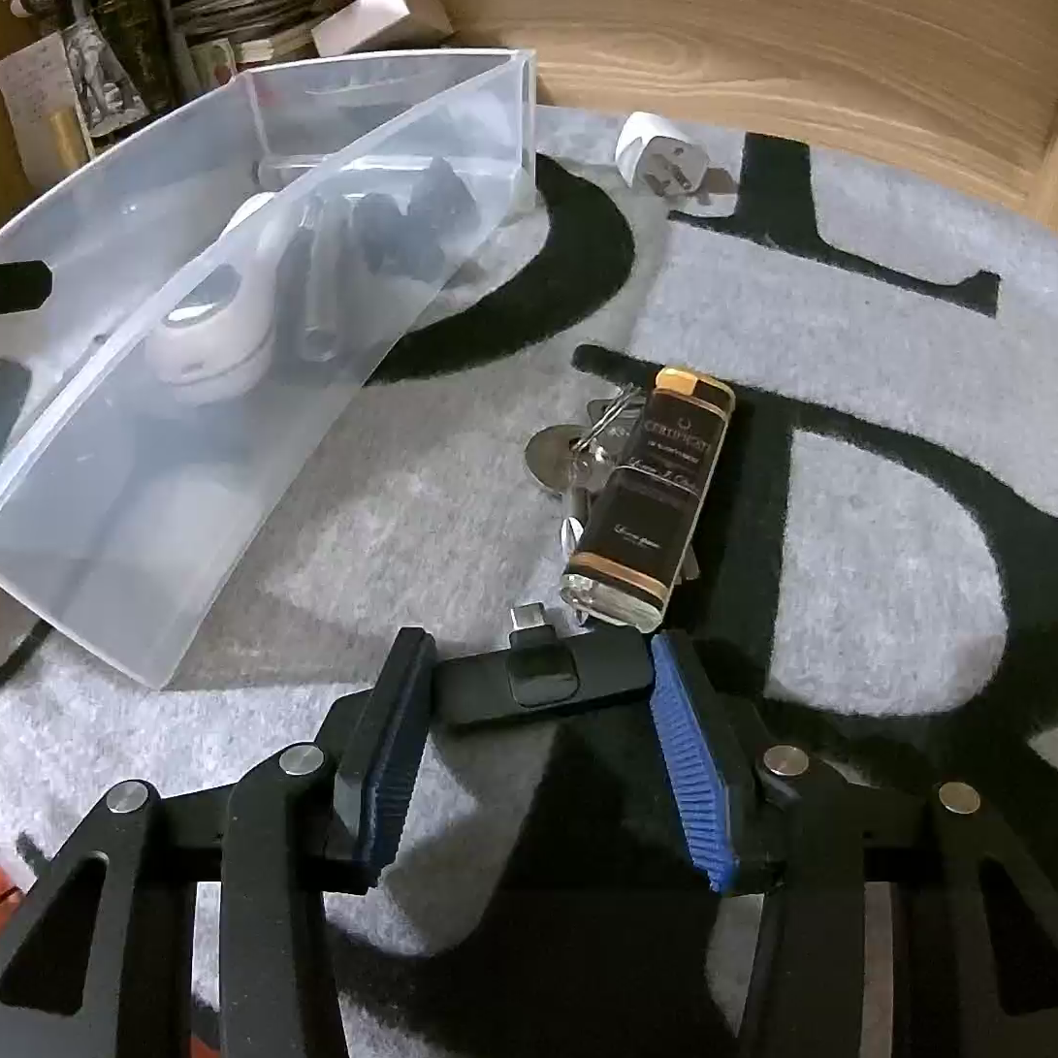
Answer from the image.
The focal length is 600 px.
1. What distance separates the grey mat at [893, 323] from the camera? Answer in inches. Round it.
roughly 8in
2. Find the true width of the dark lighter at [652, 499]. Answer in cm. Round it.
roughly 2cm
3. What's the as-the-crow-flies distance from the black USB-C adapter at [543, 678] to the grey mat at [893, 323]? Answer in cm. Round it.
roughly 20cm
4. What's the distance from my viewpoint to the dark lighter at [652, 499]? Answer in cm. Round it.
roughly 14cm
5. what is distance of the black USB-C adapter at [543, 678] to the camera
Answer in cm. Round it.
roughly 12cm
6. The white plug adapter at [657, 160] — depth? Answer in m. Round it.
roughly 0.25m
